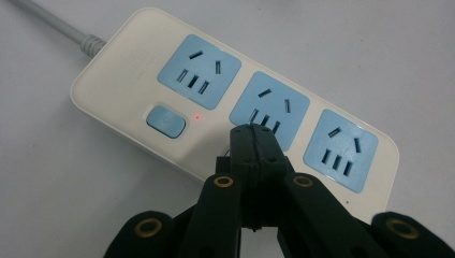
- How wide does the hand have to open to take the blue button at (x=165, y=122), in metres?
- 0.012 m.
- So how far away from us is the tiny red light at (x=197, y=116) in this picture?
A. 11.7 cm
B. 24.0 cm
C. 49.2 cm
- A
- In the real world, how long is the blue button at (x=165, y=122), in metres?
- 0.018 m.
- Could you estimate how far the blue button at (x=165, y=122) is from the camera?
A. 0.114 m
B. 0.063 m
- A
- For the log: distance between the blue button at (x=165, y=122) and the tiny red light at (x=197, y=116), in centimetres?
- 1.6 cm.
